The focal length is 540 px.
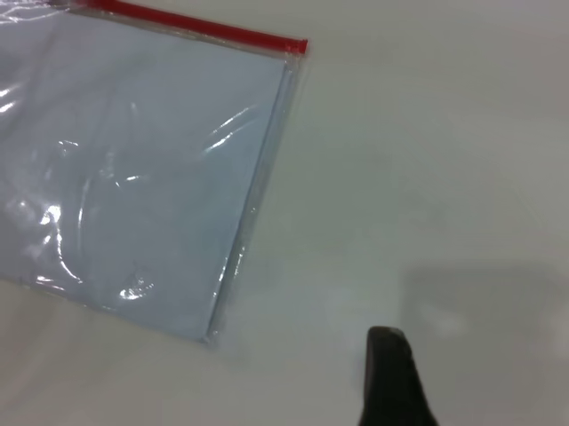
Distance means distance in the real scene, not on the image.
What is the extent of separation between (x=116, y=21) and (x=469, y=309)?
0.357m

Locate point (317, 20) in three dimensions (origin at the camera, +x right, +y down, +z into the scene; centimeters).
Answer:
(3.0, -15.3, 42.3)

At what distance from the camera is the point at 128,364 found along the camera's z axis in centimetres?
40.8

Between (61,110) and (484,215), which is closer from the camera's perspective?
(484,215)

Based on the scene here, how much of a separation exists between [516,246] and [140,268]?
274 mm

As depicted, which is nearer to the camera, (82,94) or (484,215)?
(484,215)

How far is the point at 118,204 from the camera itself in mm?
427

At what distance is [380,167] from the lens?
0.399 metres

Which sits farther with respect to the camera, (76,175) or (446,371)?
(76,175)

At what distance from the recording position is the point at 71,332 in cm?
41.9

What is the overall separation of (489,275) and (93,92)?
0.336 metres

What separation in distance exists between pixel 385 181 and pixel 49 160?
26.9cm

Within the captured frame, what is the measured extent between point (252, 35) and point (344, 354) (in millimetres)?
255

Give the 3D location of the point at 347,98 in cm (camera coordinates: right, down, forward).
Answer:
(5.1, -9.0, 41.1)

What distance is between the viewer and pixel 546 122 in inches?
15.15

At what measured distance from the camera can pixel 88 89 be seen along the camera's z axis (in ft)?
1.462

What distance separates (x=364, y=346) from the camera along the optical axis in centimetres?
38.3

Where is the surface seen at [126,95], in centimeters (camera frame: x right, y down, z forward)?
(-12.4, -9.9, 43.9)

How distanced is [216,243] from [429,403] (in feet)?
0.618

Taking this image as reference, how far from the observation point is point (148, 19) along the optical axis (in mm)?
445

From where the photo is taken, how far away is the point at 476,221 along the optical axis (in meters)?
0.383
